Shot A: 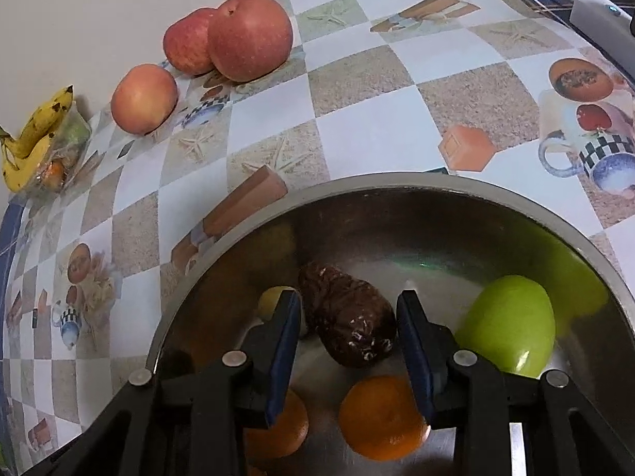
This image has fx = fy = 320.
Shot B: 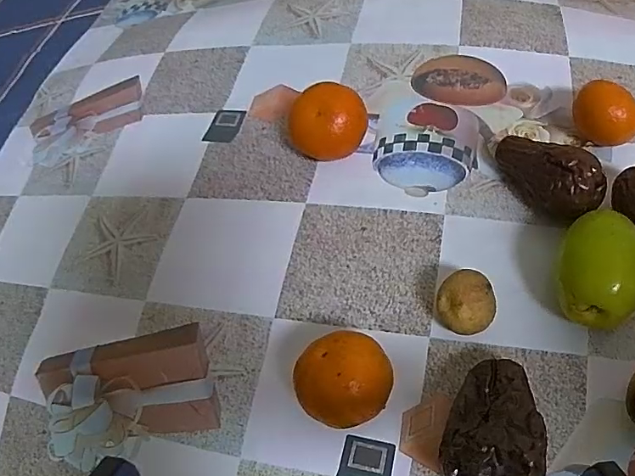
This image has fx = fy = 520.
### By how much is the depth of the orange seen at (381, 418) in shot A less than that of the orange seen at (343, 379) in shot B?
79 millimeters

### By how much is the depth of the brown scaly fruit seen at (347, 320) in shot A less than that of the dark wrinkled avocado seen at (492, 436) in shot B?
47 millimeters

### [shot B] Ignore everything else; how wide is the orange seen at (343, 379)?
34 millimeters

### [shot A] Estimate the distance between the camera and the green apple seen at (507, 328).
91 millimeters

